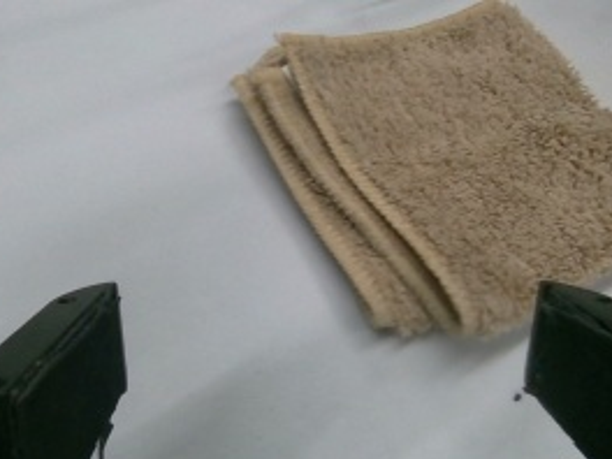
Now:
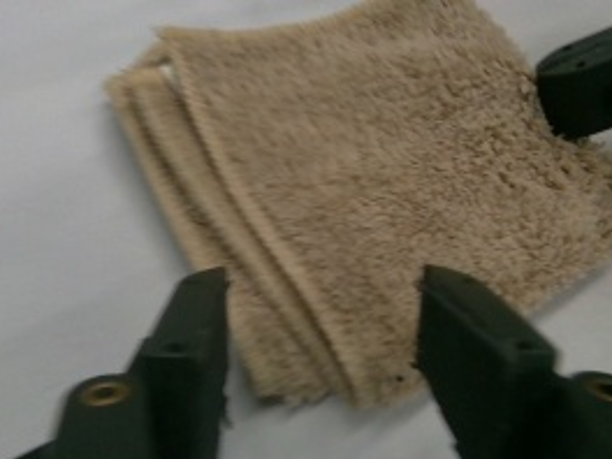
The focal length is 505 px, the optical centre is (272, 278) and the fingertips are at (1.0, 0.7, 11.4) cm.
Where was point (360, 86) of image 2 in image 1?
[443, 86]
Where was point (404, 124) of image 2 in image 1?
[484, 120]
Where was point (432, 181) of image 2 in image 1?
[510, 168]
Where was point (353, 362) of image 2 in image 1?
[459, 295]
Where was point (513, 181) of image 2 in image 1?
[586, 168]
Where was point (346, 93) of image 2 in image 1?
[433, 91]
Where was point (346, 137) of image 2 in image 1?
[437, 126]
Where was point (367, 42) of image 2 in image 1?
[445, 52]
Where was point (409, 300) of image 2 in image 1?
[502, 253]
